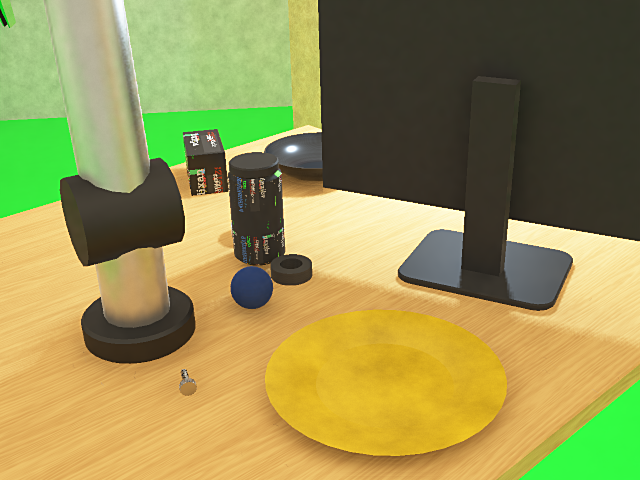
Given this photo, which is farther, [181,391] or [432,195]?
[432,195]

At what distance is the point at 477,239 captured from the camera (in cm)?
107.7

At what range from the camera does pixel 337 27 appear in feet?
3.508

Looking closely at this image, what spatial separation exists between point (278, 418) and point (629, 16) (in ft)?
1.979

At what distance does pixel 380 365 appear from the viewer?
36.11 inches

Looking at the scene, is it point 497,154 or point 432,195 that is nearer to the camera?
point 497,154

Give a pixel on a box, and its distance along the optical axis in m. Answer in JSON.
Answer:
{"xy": [205, 162], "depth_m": 1.371}

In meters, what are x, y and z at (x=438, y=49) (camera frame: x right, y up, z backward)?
(0.154, 0.247, -1.018)

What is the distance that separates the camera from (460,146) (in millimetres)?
1060

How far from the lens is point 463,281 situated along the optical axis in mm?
1076

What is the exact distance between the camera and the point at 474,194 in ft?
3.447

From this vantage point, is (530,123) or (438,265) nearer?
(530,123)

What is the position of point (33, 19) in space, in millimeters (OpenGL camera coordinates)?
(-1478, 1138, -4042)

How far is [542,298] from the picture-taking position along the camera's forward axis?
103.0 cm

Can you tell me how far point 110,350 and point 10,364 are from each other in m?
0.127

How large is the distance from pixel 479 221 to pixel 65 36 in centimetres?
57.3

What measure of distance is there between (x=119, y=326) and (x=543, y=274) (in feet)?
1.880

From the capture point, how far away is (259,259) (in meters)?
1.143
